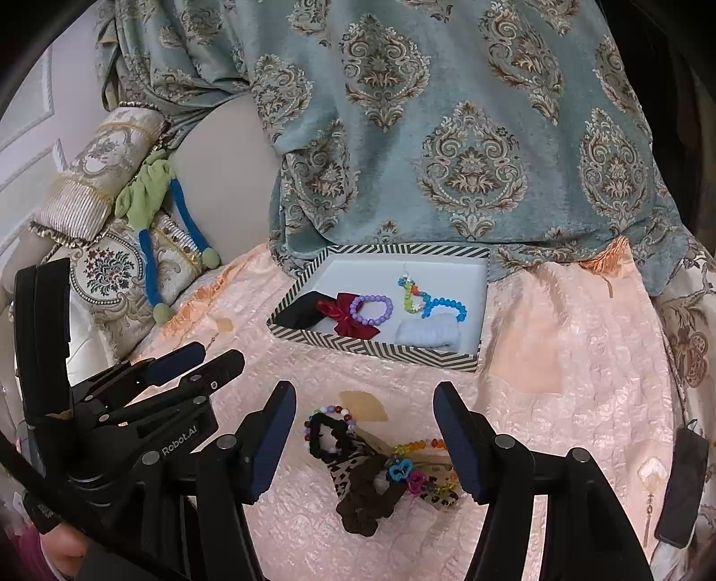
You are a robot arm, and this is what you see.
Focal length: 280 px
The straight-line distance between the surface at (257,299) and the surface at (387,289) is 11.2 in.
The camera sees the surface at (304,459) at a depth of 11.0 in.
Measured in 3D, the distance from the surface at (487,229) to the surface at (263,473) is 19.9 in.
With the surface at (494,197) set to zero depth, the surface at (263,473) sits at -13.8 in.
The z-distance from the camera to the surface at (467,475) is 2.8 in.
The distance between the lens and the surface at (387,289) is 18.5 in.
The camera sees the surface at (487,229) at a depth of 17.7 in.
